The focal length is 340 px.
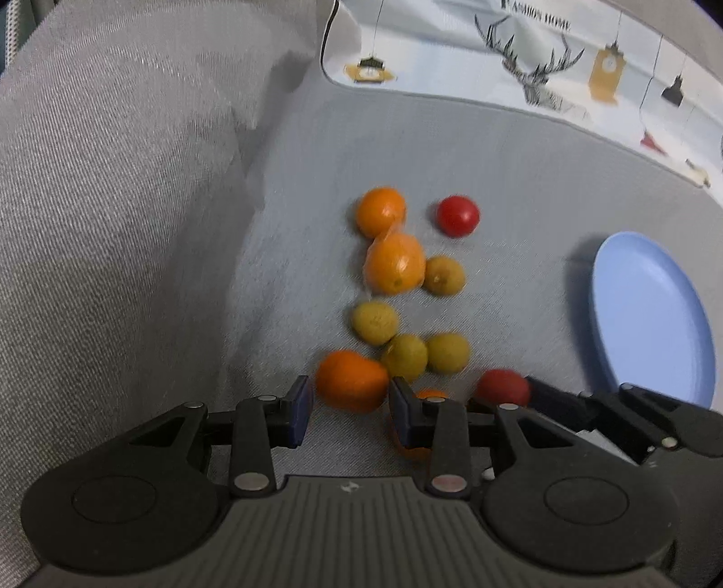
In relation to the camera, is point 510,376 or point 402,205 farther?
point 402,205

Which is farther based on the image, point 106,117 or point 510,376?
point 510,376

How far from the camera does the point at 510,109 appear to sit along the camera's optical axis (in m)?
0.324

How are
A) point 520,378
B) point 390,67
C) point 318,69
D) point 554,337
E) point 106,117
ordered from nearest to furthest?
point 106,117
point 520,378
point 554,337
point 318,69
point 390,67

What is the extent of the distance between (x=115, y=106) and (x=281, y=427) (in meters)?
0.133

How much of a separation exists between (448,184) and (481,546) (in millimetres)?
273

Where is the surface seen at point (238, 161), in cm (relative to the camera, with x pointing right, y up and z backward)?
(-6.1, 7.4, -15.9)

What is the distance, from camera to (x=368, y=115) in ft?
0.976

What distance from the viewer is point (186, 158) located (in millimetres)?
113

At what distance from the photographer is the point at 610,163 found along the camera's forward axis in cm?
30.5

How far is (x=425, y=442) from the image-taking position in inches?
3.83

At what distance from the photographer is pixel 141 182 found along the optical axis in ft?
0.306

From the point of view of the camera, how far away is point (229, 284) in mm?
196

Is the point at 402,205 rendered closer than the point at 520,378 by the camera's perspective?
No

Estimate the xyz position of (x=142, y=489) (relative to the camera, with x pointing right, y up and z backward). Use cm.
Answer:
(-4.3, -3.8, -5.0)

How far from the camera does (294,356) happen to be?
199 millimetres

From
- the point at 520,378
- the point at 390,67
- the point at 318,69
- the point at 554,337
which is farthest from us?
the point at 390,67

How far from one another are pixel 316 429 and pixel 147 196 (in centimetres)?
14.9

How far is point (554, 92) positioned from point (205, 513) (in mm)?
561

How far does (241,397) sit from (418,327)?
4.68 inches

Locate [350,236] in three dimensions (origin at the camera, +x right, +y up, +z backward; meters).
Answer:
(-0.002, 0.047, -0.236)

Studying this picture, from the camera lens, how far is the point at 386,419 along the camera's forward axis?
187 millimetres

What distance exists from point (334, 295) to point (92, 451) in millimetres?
173
